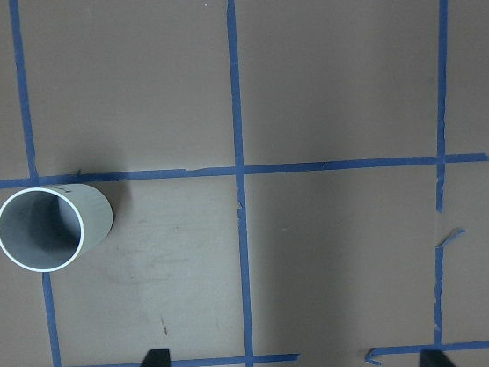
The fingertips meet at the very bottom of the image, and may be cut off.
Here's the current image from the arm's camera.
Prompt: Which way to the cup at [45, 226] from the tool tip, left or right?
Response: Left

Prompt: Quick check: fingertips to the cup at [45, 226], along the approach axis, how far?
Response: 30.7 centimetres

